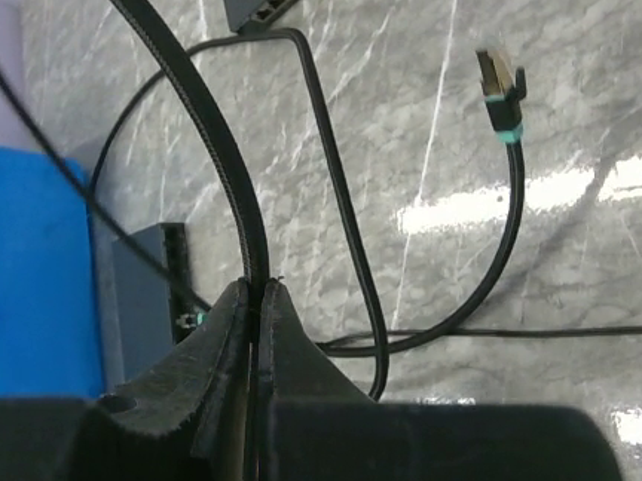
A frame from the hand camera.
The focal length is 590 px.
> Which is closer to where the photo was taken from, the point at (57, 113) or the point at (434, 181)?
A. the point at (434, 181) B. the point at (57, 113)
A
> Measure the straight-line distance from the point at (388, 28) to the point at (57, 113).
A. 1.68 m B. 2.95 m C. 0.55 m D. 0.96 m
C
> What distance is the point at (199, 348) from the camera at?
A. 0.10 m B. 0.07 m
A
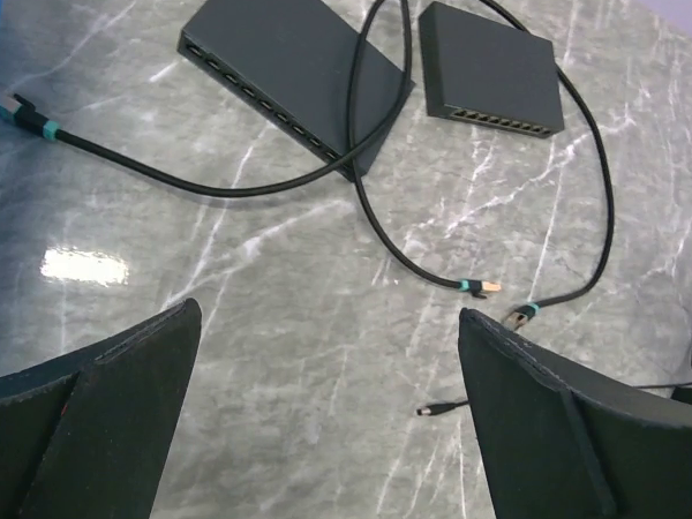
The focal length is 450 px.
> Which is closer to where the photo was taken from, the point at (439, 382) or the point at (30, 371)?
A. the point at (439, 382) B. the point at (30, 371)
B
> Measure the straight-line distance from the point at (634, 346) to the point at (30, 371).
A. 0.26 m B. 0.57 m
B
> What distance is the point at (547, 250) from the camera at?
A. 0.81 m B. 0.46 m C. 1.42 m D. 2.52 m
B
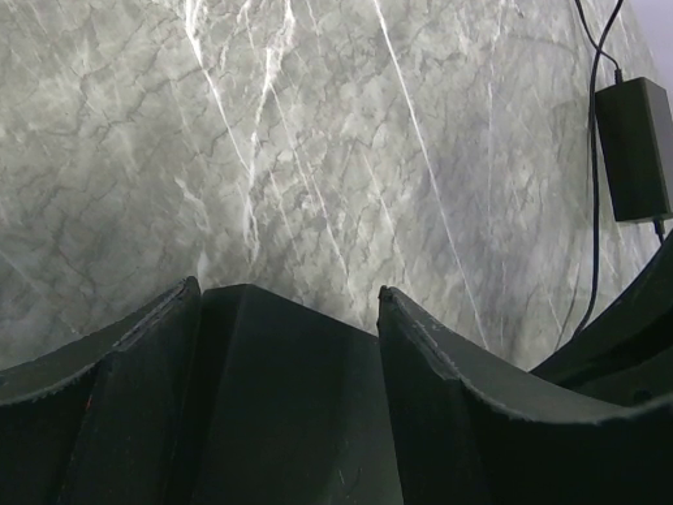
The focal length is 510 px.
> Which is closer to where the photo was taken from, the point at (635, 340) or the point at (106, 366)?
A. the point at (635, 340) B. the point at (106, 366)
B
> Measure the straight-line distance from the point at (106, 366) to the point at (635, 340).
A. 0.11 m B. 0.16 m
B
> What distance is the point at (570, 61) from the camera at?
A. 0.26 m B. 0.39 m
B
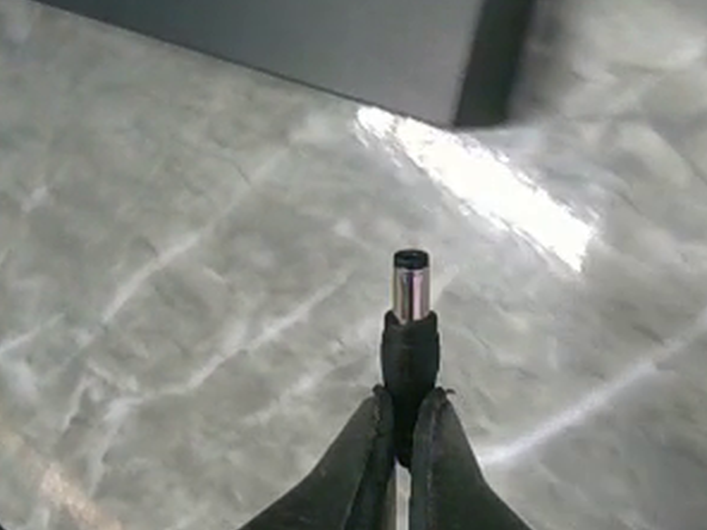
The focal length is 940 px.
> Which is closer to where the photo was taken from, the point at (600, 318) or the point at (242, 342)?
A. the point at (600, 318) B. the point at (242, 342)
A
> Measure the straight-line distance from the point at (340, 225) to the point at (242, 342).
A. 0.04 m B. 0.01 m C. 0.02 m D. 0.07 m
A
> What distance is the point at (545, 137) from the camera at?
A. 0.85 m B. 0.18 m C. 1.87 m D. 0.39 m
B
